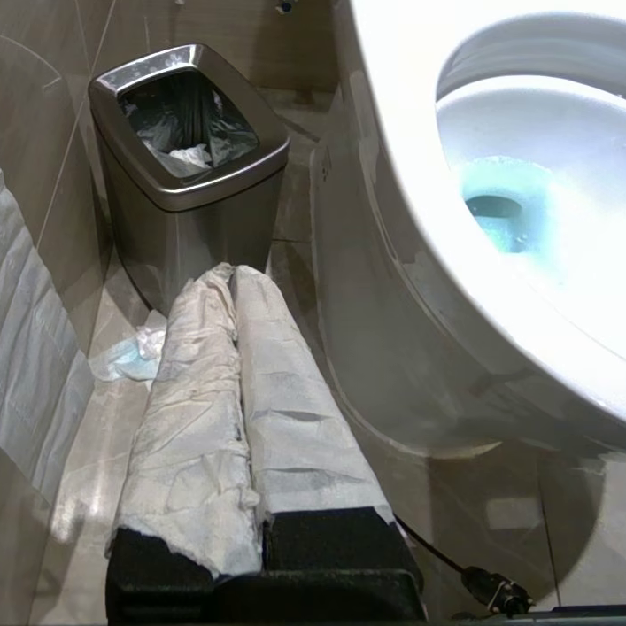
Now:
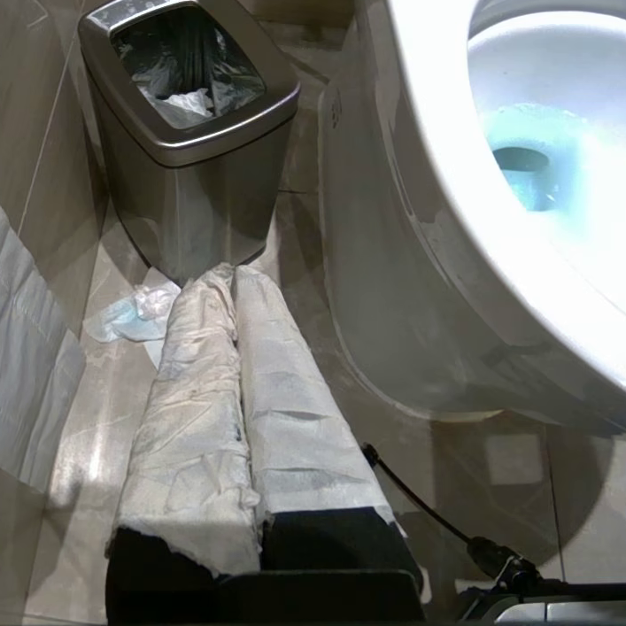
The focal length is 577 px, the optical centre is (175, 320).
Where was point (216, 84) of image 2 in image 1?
[214, 140]
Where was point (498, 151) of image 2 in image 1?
[472, 199]
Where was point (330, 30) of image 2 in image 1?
[319, 94]
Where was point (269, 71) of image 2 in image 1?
[261, 126]
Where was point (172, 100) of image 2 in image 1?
[173, 154]
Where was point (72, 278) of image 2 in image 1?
[78, 317]
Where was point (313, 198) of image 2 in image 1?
[306, 247]
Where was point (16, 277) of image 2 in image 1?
[36, 291]
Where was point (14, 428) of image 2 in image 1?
[29, 430]
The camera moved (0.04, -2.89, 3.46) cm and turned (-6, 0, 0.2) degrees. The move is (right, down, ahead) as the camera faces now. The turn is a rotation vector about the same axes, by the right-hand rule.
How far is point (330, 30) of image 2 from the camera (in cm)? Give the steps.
In image 1: (319, 94)
Lens distortion: small
Corrected for the turn = (319, 94) rotated by (6, 0, -0.2) degrees = (325, 21)
Shift in y = 21 − 30 = -9 px, too small to triangulate
Estimated depth ≈ 102.8 cm
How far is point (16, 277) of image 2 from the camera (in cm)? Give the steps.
In image 1: (36, 291)
Lens distortion: small
Corrected for the turn = (36, 291) rotated by (6, 0, -0.2) degrees = (34, 230)
Shift in y = 230 − 277 = -47 px
Pixels from centre = 230 − 320 = -90 px
Depth = (focal length × move down − pixels from centre × move ahead) ÷ shift = (577 × (-2.89) − (-90) × 3.46) ÷ (-47) = (-1667.53 − (-311.4)) ÷ (-47) = -1356.13 ÷ (-47) = 28.9 cm
